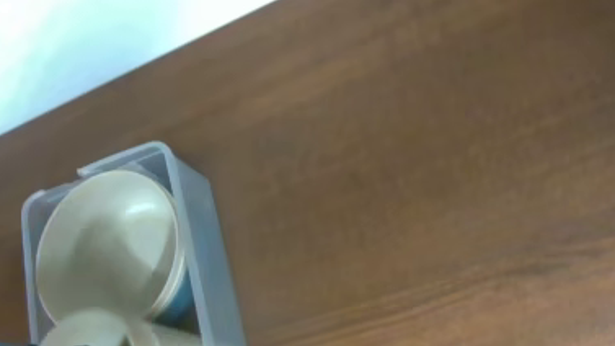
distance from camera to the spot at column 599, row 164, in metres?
Maybe 0.481 m.
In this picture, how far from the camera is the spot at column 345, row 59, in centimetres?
Looks like 61.5 cm.
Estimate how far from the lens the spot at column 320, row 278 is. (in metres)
0.551 m from the camera.
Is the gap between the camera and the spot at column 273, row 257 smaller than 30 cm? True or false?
false
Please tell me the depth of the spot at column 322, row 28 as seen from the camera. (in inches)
25.1 in, roughly.
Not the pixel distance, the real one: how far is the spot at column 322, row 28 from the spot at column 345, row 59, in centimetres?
They're about 5.5 cm apart.
